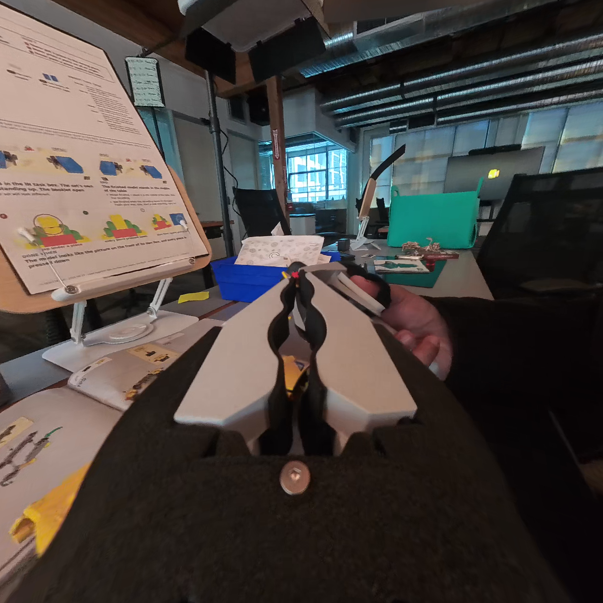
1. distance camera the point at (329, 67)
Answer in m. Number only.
3.20
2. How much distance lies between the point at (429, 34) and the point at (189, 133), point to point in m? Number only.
3.60
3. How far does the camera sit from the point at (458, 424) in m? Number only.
0.06
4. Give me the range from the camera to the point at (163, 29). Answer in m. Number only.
3.50
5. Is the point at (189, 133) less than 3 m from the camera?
no
